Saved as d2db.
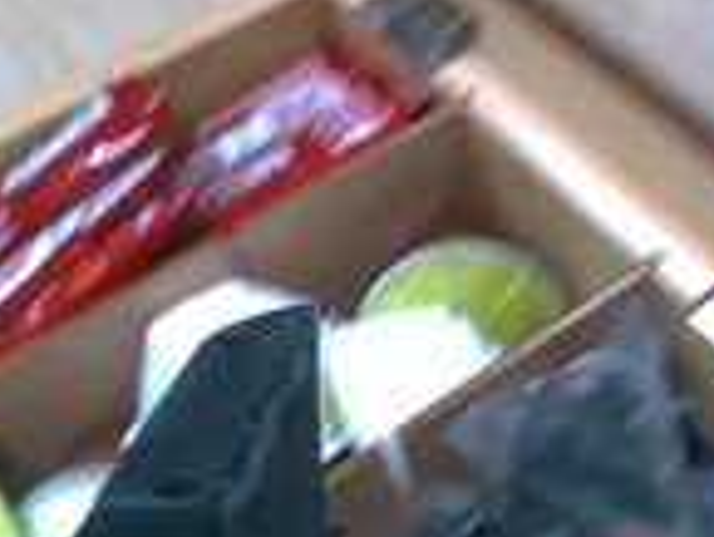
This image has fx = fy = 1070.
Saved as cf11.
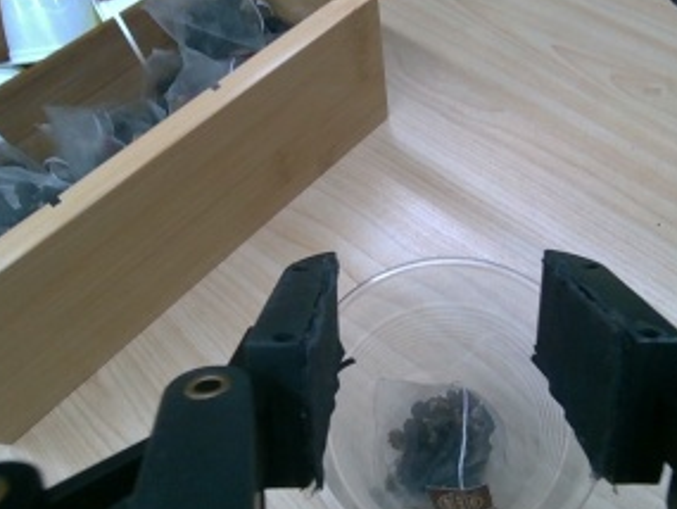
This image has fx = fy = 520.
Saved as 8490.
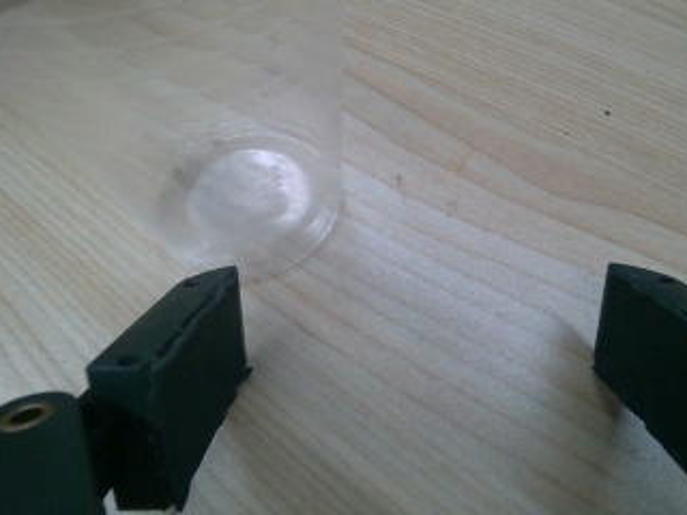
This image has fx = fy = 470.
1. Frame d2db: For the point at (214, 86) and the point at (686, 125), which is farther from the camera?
point at (214, 86)
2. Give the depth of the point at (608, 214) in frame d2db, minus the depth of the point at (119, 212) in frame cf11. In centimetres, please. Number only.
4.3
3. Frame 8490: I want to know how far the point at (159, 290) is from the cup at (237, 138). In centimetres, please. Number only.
5.0
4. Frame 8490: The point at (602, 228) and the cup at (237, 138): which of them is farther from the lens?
cup at (237, 138)
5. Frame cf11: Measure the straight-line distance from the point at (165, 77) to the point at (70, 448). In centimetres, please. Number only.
16.6
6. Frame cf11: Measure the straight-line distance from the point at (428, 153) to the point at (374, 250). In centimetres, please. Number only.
6.4
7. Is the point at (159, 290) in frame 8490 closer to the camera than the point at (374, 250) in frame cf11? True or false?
true
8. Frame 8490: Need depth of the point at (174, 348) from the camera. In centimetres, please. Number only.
6.4
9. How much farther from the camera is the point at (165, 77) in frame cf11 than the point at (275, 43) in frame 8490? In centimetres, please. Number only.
9.5
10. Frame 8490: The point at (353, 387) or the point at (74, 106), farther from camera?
point at (74, 106)
